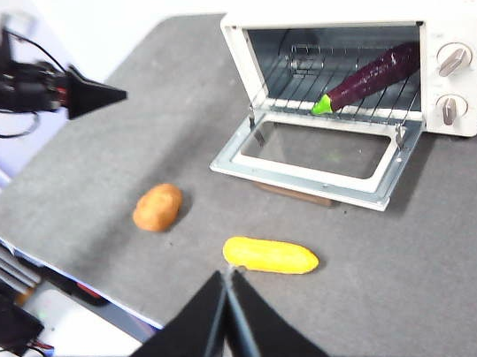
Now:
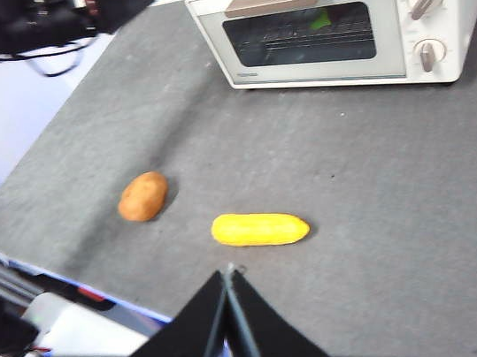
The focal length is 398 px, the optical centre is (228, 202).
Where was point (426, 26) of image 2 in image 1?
[452, 82]
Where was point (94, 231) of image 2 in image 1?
[105, 235]
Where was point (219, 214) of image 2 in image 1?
[231, 235]
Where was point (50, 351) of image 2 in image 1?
[53, 349]
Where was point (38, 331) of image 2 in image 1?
[43, 327]
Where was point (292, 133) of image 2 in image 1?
[309, 164]
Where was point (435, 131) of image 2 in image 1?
[450, 181]
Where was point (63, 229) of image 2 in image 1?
[74, 228]
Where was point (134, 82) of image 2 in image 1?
[157, 89]
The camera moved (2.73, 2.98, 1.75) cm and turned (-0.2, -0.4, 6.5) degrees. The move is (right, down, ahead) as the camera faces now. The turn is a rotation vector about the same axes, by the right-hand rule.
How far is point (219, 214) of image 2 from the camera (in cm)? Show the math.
In image 1: (231, 235)
Lens distortion: small
With the camera's turn undone = (231, 235) rotated by (0.2, 0.4, -6.5) degrees = (237, 233)
Parallax in y = 233 - 214 = 19 px
Pixels from centre = 233 - 202 = 31 px
Depth = (focal length * move down - pixels from centre * move ahead) / parallax = (398 * 2.98 - 31 * 1.75) / 19 = (1186.04 - 54.25) / 19 = 1131.79 / 19 = 59.6 cm
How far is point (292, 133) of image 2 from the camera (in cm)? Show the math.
In image 1: (309, 164)
Lens distortion: small
With the camera's turn undone = (309, 164) rotated by (0.2, 0.4, -6.5) degrees = (307, 153)
Parallax in y = 153 - 133 = 20 px
Pixels from centre = 153 - 202 = -49 px
Depth = (focal length * move down - pixels from centre * move ahead) / parallax = (398 * 2.98 - (-49) * 1.75) / 20 = (1186.04 - (-85.75)) / 20 = 1271.79 / 20 = 63.6 cm
